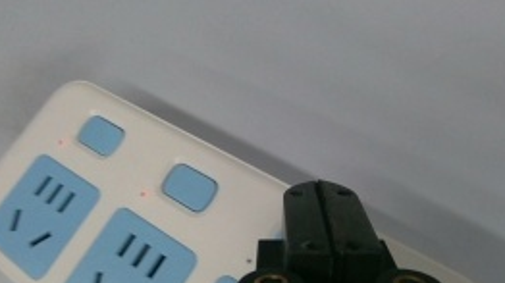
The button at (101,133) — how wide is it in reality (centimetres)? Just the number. 1.1
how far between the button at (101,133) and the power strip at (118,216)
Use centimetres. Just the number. 3.3
